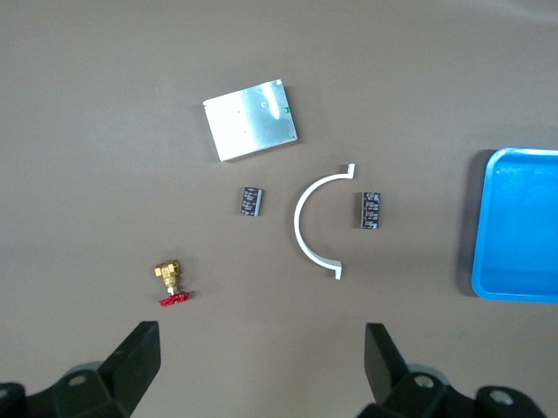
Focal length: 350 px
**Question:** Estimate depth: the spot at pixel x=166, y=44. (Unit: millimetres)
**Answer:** approx. 585 mm

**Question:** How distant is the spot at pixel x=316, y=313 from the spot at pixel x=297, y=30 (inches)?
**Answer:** approx. 19.4 in

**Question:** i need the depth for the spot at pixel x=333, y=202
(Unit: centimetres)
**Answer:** approx. 61.3 cm

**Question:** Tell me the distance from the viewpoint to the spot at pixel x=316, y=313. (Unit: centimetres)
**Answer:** approx. 63.8 cm

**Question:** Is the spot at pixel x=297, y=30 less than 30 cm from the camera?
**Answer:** no

